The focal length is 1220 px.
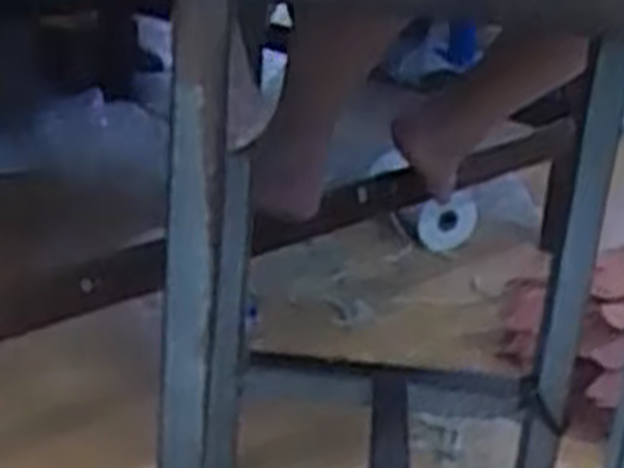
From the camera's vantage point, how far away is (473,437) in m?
1.121

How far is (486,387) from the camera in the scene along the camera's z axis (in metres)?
0.998

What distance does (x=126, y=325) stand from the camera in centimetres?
117.2

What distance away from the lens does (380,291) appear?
144.7 cm

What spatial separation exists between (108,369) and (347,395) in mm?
323

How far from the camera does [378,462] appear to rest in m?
0.862

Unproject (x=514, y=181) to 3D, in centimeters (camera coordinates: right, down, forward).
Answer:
(28.2, -7.3, 170.1)

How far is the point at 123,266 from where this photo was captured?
974mm

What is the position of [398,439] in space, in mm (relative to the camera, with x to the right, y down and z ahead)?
(63, 150, 881)

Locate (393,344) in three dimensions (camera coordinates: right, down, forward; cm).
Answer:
(9.2, 12.5, 136.7)

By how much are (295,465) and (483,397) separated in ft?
0.566

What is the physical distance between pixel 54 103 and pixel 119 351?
0.779 metres

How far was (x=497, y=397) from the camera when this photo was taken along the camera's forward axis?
977 mm

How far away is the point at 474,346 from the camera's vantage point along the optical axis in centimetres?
137.0

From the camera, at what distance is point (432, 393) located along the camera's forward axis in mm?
986

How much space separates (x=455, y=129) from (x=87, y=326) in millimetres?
399

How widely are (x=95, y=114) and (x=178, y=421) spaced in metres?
1.203

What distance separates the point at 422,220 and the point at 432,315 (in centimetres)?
18.0
